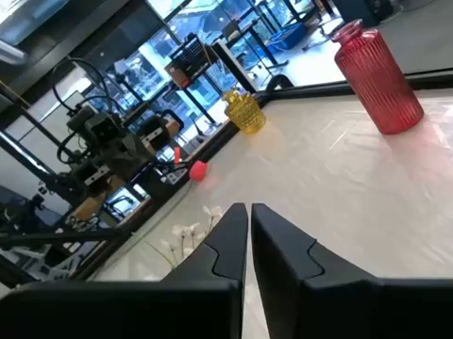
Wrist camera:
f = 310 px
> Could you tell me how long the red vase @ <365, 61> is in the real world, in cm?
13.5 cm
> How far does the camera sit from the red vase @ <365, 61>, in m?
0.313 m
